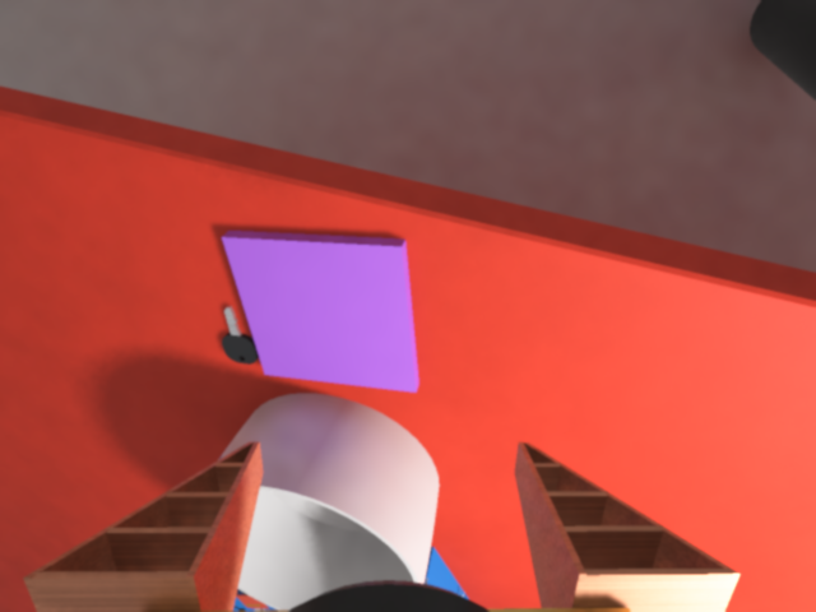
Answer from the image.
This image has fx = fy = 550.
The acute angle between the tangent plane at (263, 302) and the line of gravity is 90°.
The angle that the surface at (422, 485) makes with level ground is 86°.
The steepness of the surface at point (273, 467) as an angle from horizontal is 88°.
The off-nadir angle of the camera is 39°.
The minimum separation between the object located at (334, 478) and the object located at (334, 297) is 1.8 cm.
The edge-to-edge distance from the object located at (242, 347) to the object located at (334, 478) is 3.0 cm.
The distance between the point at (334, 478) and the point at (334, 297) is 9.5 cm.
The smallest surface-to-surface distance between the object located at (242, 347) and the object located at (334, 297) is 0.4 cm.
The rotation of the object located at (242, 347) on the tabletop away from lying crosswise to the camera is 88°.
